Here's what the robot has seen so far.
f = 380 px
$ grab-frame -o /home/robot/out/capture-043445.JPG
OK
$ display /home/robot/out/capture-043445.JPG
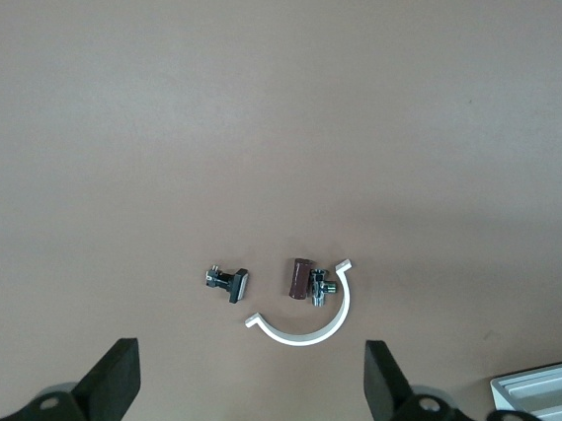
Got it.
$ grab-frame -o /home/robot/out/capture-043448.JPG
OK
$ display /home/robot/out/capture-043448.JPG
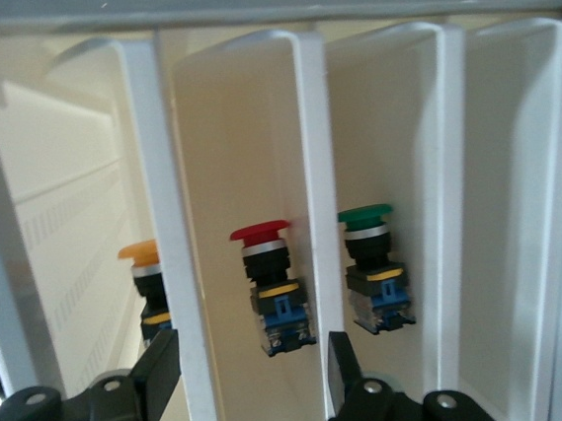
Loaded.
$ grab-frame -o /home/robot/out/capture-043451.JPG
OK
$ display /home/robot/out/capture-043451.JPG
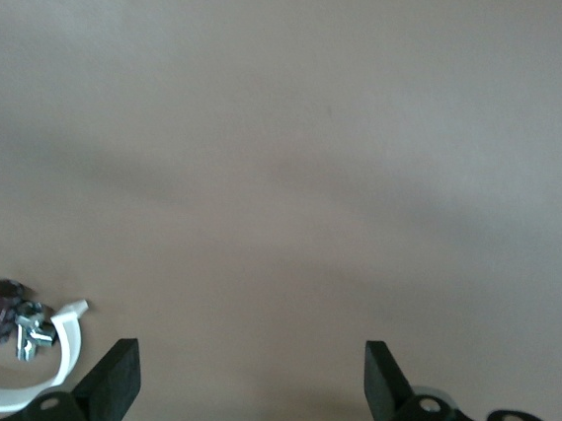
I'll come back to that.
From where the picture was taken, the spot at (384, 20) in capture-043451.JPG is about 13 inches away.
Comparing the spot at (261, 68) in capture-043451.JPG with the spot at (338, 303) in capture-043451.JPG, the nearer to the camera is the spot at (261, 68) in capture-043451.JPG.
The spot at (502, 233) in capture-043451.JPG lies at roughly 15 inches from the camera.
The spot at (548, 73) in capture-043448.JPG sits 8 inches from the camera.
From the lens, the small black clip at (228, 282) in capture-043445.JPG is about 24 inches away.
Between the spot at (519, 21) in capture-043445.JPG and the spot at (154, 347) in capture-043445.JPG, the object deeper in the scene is the spot at (154, 347) in capture-043445.JPG.
